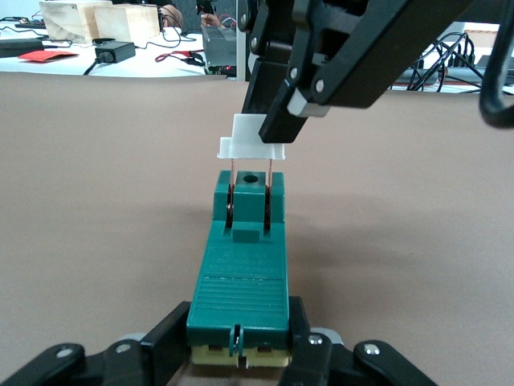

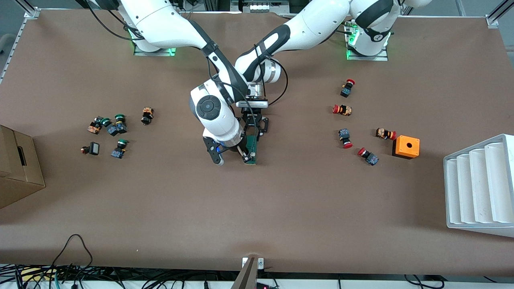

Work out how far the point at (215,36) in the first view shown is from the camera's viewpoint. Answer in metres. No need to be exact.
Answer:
0.67 meters
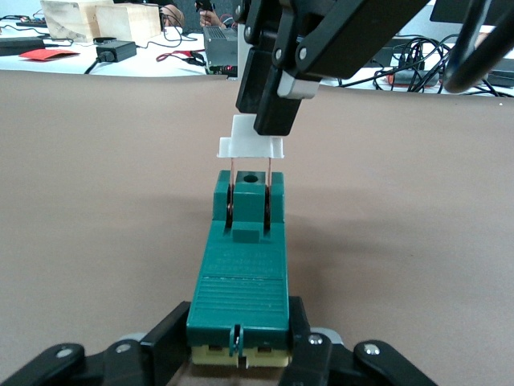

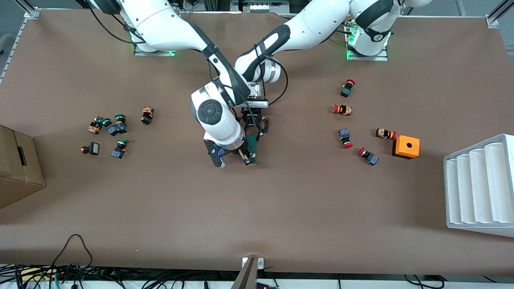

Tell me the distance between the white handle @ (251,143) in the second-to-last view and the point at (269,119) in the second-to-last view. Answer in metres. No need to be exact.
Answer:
0.02 meters
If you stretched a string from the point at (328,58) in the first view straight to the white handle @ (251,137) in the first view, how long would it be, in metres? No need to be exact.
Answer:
0.06 meters
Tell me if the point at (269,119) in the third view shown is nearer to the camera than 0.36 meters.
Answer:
yes
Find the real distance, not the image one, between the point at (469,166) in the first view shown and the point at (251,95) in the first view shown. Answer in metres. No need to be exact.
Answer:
0.26 meters
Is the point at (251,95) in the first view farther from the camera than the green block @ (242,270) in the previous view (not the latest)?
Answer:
yes
